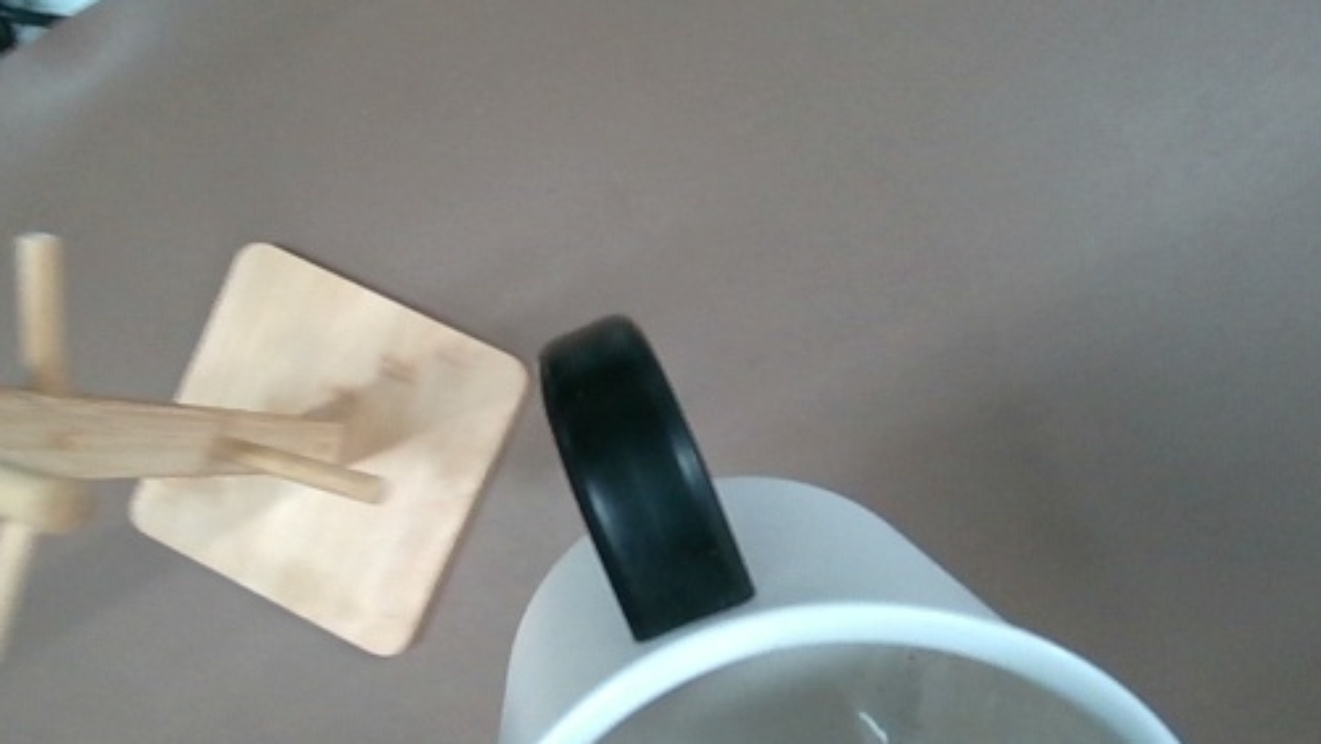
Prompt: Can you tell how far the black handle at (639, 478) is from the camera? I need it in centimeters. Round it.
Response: It's about 12 cm away.

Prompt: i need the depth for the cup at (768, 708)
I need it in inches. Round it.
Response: The cup at (768, 708) sits about 8 in away.

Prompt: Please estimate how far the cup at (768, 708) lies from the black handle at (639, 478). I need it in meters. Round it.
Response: approx 0.10 m

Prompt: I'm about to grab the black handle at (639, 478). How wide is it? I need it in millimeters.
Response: Looks like 15 mm.

